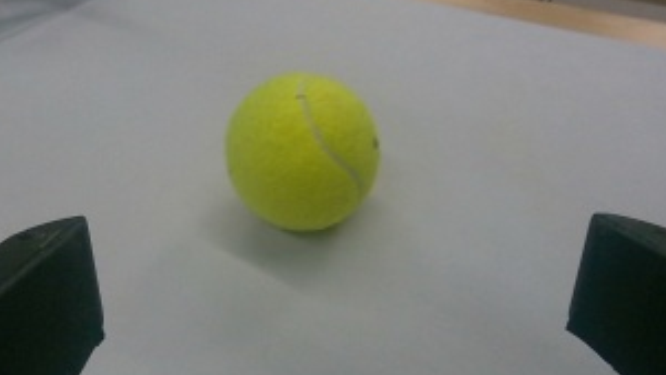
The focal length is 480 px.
For a two-finger grasp, how wide is the unmarked yellow tennis ball at pixel (x=303, y=148)? (Unit: cm)
6.2

Camera distance of the unmarked yellow tennis ball at pixel (x=303, y=148)? (Unit: cm)
17.6

